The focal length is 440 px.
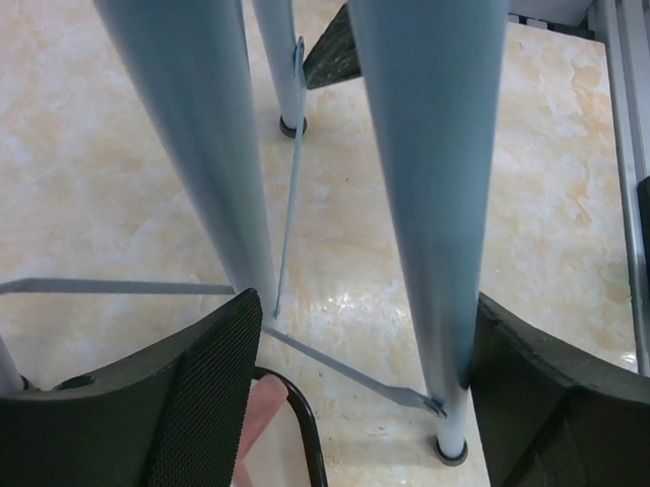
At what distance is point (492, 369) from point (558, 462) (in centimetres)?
3.6

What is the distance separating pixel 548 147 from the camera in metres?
0.35

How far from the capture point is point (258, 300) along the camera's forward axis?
0.14m

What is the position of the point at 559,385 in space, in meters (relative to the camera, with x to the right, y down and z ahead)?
(0.040, 0.024, 0.072)

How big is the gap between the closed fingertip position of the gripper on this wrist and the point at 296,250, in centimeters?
15.8

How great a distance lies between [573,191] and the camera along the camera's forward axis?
336 mm

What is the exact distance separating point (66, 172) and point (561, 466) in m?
0.33

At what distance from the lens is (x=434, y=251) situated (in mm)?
85

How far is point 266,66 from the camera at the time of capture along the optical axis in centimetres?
35.2

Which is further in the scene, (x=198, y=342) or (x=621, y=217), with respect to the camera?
(x=621, y=217)

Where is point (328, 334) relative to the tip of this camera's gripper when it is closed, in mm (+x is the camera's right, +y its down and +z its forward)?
(-9, 39, 136)

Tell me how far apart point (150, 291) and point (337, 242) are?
0.409 feet

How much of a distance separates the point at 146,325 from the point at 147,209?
0.08 meters

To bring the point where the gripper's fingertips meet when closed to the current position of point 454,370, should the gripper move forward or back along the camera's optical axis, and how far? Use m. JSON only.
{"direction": "back", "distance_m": 0.024}

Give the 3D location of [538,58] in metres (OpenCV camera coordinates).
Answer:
(0.194, -0.168, 0.381)

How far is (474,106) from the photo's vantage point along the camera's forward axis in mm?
63

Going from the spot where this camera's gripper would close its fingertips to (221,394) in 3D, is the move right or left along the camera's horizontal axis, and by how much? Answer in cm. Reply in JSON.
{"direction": "left", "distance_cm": 3.7}

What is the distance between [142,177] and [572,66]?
37.6 cm

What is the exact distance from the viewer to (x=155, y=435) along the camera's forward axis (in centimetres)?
7.4

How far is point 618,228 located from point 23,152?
1.439 feet

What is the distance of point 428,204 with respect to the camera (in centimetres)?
7.7

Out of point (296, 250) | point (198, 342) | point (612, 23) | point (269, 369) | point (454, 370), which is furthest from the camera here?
point (612, 23)

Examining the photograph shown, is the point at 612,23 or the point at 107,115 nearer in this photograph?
the point at 107,115

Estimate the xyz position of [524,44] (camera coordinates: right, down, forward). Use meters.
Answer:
(0.182, -0.183, 0.385)

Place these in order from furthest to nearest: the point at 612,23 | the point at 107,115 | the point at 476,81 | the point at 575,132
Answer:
the point at 612,23, the point at 575,132, the point at 107,115, the point at 476,81

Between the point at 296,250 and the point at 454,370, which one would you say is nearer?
the point at 454,370

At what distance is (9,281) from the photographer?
0.927ft
